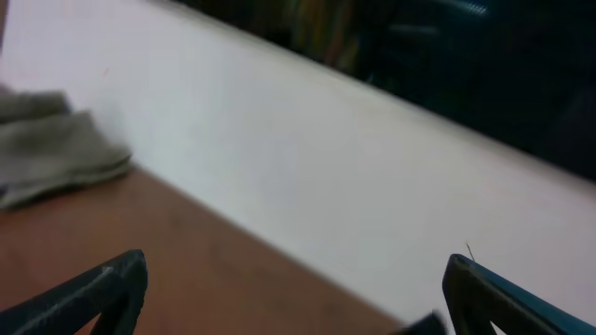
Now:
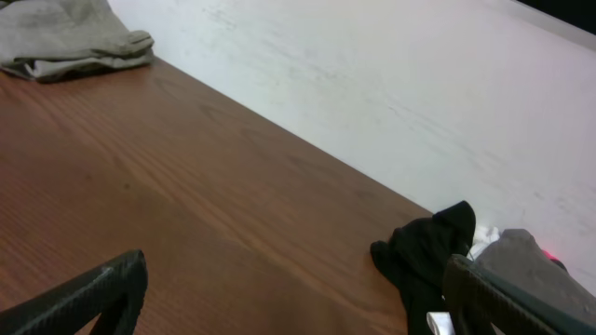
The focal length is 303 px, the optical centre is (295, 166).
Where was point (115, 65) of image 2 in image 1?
[90, 181]
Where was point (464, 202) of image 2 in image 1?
[433, 314]
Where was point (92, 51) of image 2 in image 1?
[68, 171]
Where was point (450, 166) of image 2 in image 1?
[416, 273]
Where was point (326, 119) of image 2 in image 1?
[294, 226]
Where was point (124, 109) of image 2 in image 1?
[90, 230]
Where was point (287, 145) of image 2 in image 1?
[255, 255]
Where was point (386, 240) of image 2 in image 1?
out of view
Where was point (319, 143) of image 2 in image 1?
[289, 249]
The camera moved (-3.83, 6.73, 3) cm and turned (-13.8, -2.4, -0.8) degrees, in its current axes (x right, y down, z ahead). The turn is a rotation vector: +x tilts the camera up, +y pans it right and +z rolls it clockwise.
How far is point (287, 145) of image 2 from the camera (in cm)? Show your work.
Same point in image 1: (255, 255)
Lens distortion: small
With the camera's turn undone = (255, 255) rotated by (13.8, 2.4, 0.8) degrees = (269, 179)
Disparity in y = 179 - 145 = 34 px
Pixels from centre = 179 - 166 = 13 px
Depth = (focal length × move down - pixels from centre × move ahead) / disparity = (303 × 6.73 - 13 × 3) / 34 = (2039.19 - 39) / 34 = 2000.19 / 34 = 58.8 cm
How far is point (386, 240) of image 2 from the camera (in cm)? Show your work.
Same point in image 1: out of view, so can't triangulate
Depth ≈ 45.8 cm
